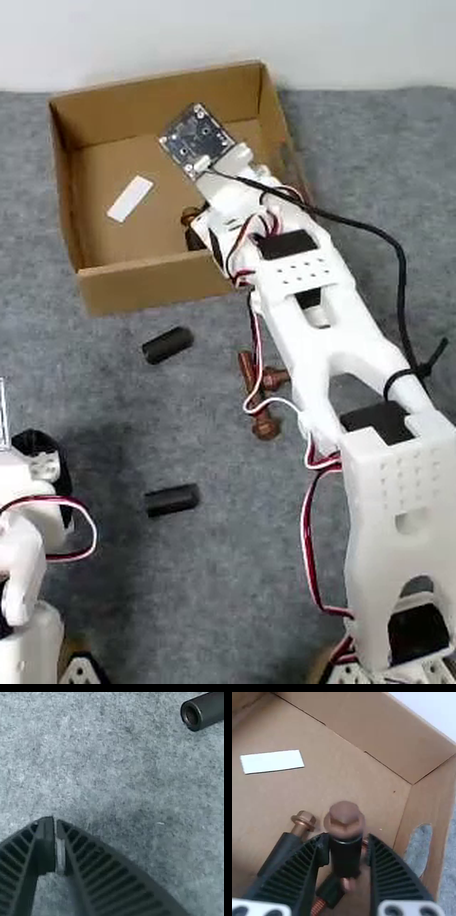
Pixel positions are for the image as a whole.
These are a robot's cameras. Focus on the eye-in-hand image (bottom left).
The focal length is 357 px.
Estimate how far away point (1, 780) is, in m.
0.186
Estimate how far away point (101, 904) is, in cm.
8.9
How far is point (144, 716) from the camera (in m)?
0.210
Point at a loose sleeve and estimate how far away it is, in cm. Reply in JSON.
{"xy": [214, 706], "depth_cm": 19.8}
